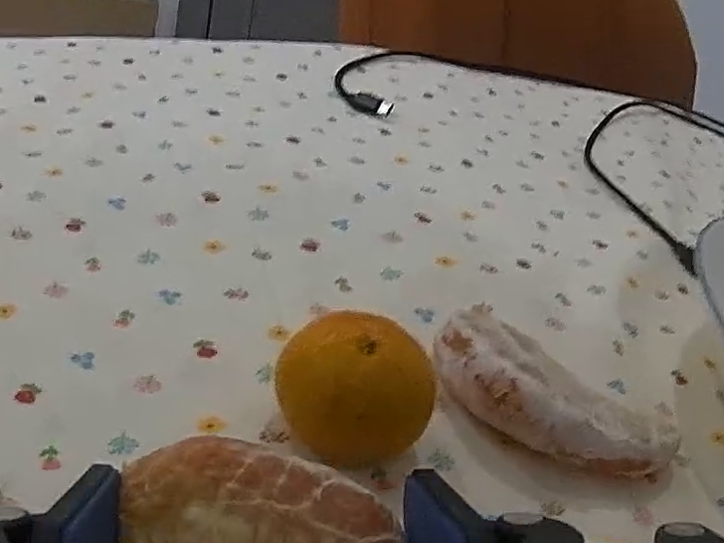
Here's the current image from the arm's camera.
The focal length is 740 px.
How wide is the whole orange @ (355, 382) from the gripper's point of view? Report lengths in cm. 4.0cm
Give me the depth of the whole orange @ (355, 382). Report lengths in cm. 18.3cm
